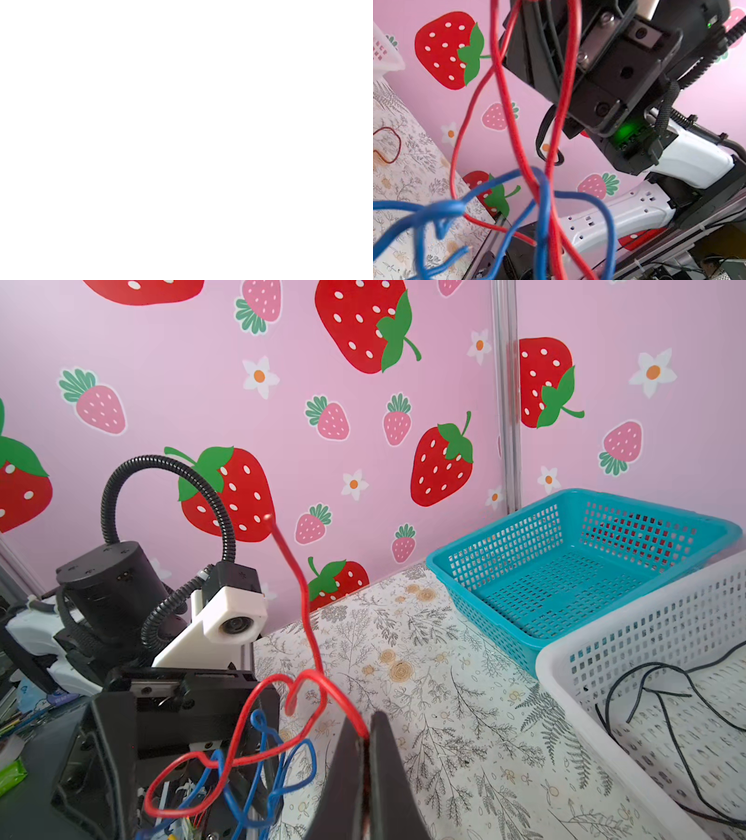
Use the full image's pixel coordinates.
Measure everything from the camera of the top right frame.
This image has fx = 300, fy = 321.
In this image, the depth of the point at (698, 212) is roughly 51.5 cm.
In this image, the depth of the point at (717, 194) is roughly 48.9 cm.
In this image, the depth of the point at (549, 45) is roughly 16.5 cm.
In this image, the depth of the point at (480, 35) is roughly 74.1 cm.
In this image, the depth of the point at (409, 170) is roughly 51.6 cm.
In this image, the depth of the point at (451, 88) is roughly 75.4 cm.
